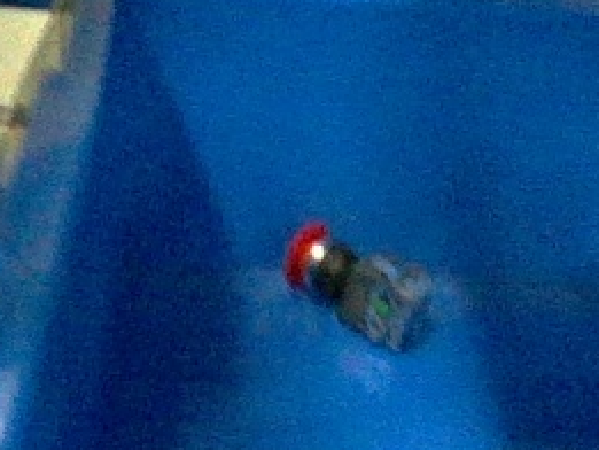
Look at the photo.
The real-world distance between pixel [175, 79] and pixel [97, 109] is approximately 13.5 centimeters.
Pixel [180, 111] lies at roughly 47.6 centimeters from the camera.
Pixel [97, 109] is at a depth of 33.5 centimeters.
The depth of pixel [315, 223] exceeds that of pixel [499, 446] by 7.7 centimeters.
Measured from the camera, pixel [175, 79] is 46.6 centimeters away.
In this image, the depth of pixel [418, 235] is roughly 52.9 centimeters.
